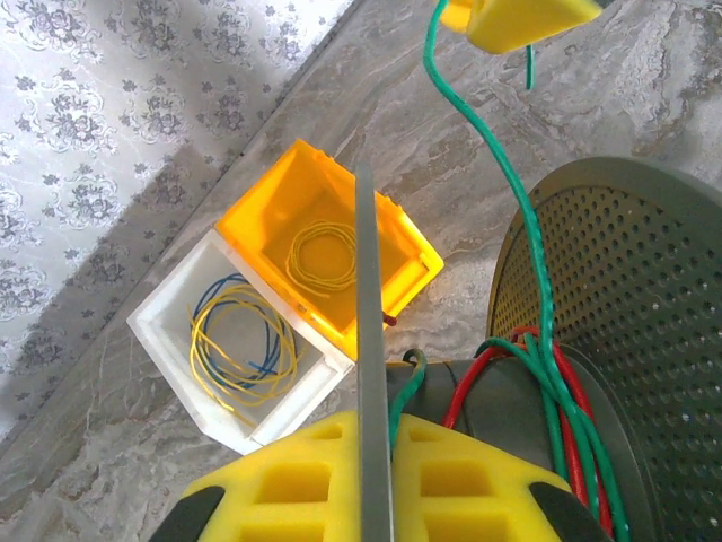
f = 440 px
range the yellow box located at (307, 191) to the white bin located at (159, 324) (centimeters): 20
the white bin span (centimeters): 19
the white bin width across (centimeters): 12
